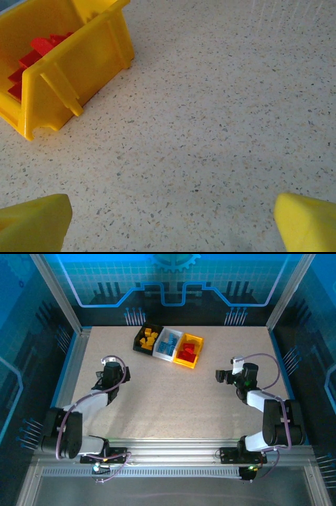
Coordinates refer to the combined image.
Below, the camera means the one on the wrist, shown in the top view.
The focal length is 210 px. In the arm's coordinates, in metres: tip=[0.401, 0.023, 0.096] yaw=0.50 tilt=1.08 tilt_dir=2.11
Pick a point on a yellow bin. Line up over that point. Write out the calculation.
Yellow bin: at (79, 63)
Going straight down, the gripper lands at: (181, 233)
Error right in the picture ≈ -0.097 m
Error up in the picture ≈ 0.151 m
Picture right, in the arm's axes = (cos(yaw), sin(yaw)) = (cos(0.50), sin(0.50)) = (0.878, 0.479)
Picture up, in the arm's axes = (-sin(yaw), cos(yaw)) = (-0.479, 0.878)
Move = error right · picture right + error up · picture up = -0.097 · (0.878, 0.479) + 0.151 · (-0.479, 0.878) = (-0.157, 0.086) m
Goal = tip + move = (0.401, 0.023) + (-0.157, 0.086) = (0.244, 0.109) m
Distance to move = √((-0.157)² + 0.086²) = 0.179 m
Lined up already (within 0.02 m)? 0.179 ≥ 0.02, so no
